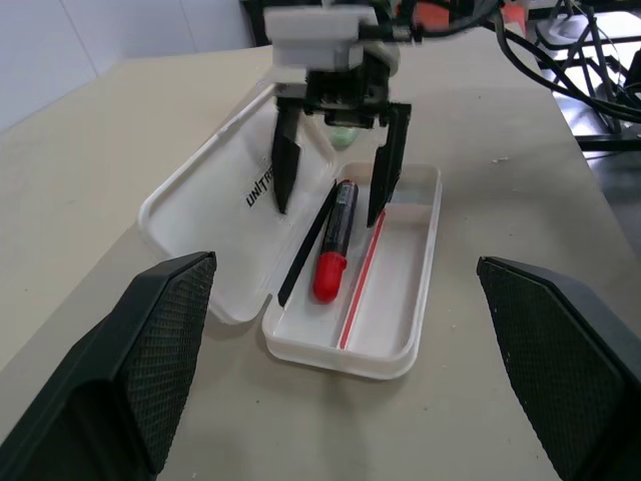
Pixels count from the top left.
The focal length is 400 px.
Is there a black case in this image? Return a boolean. False
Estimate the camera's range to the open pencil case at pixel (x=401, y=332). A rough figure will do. 22 centimeters.
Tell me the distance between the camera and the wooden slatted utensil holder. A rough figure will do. Wooden slatted utensil holder not found.
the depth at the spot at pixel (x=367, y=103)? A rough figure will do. 24 centimeters.
